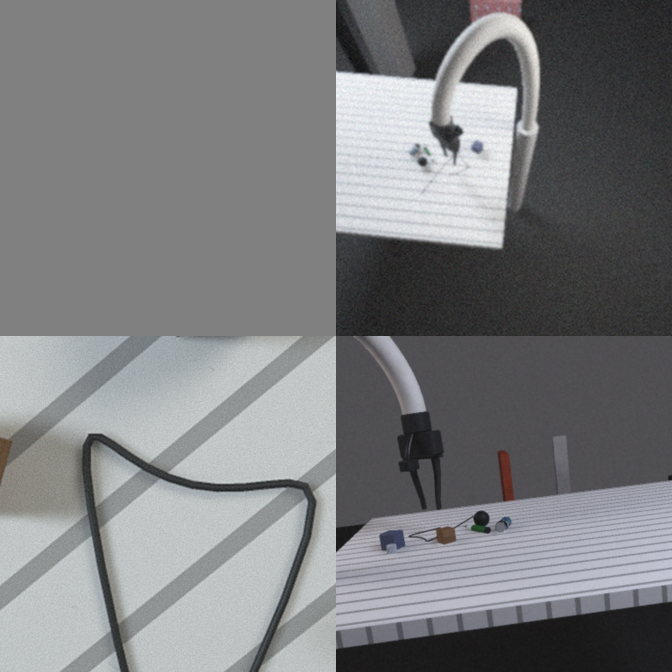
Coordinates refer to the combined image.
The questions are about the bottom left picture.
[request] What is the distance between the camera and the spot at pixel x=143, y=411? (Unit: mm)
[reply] Somewhere near 159 millimetres.
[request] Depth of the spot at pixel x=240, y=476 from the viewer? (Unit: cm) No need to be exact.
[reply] That's 16 centimetres.
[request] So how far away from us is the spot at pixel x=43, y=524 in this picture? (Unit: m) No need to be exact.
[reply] That's 0.16 metres.
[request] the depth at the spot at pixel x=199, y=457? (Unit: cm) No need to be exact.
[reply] About 16 centimetres from the camera.
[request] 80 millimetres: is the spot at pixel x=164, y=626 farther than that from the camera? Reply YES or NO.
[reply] YES
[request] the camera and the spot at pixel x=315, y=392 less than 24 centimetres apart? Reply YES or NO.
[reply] YES
